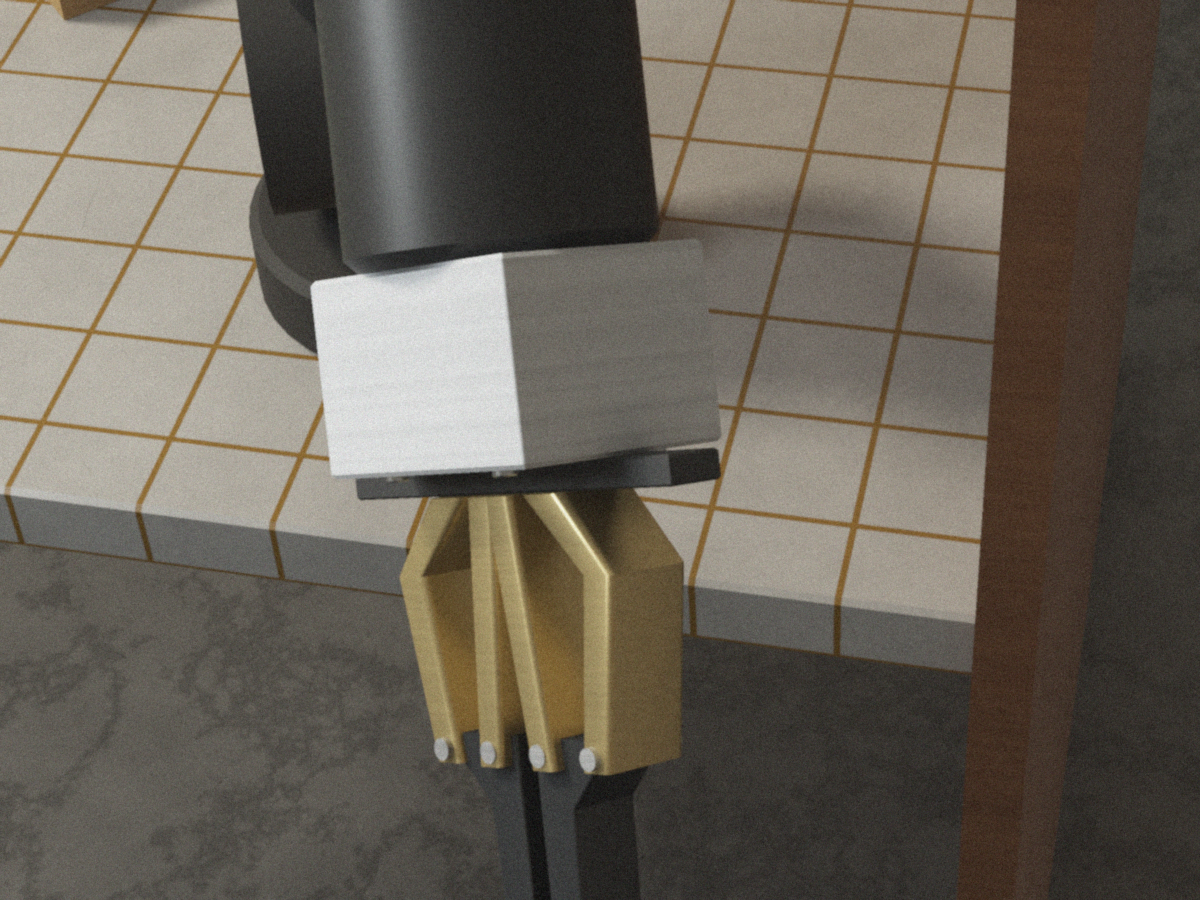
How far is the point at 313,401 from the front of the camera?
934 millimetres

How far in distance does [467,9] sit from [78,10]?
2.154 feet

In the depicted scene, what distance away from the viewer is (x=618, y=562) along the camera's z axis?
49.6 cm

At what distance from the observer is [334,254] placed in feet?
3.072

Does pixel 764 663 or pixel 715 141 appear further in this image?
pixel 764 663

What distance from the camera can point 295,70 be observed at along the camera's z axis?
86.5 cm

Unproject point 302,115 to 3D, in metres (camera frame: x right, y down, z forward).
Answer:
(-0.098, -0.110, 0.870)

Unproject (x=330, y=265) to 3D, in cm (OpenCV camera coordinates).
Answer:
(-9.5, -6.5, 93.2)

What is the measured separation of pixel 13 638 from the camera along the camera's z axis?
205.9 cm

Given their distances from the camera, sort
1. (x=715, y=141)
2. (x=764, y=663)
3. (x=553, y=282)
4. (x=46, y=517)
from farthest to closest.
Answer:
1. (x=764, y=663)
2. (x=715, y=141)
3. (x=46, y=517)
4. (x=553, y=282)

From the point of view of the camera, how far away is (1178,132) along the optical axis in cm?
241.9

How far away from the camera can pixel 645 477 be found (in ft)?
1.601

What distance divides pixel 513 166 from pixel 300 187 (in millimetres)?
411

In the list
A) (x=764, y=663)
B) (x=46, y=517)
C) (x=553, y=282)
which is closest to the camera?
(x=553, y=282)

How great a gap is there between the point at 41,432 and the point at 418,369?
1.498 feet

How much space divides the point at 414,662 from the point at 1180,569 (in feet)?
1.956

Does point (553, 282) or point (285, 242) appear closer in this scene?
point (553, 282)

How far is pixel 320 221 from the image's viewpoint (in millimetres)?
950

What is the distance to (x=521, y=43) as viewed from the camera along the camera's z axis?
1.608 feet

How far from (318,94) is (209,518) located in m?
0.149

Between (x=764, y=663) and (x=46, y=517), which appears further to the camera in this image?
(x=764, y=663)

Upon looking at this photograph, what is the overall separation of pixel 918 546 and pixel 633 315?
0.383 m

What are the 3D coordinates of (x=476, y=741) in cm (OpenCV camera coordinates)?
(-2.5, 5.9, 53.2)
